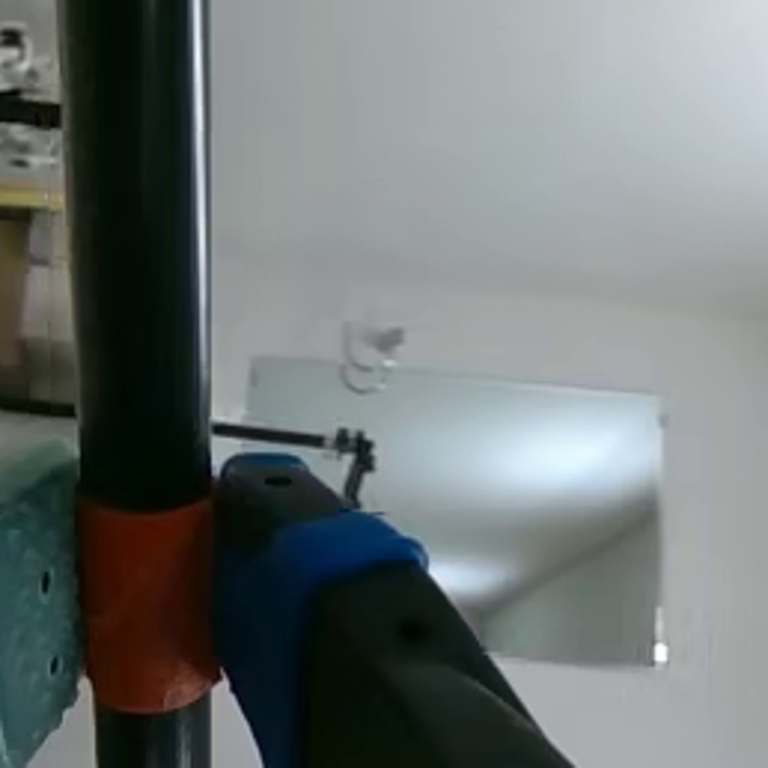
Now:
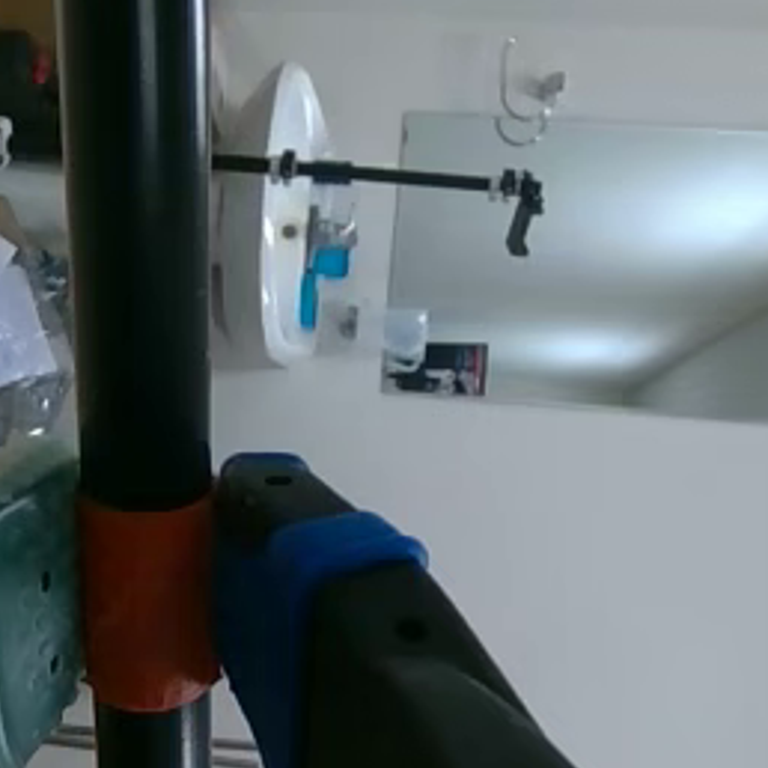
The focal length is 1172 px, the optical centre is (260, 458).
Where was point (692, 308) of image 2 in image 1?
[529, 544]
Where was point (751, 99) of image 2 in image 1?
[575, 358]
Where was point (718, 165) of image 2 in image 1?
[548, 417]
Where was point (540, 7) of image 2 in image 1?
[381, 266]
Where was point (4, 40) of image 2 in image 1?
out of view
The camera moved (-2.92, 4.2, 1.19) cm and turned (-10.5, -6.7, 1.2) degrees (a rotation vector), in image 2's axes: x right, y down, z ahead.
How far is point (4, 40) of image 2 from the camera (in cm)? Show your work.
Same point in image 1: out of view, so can't triangulate
Depth ≈ 208.9 cm
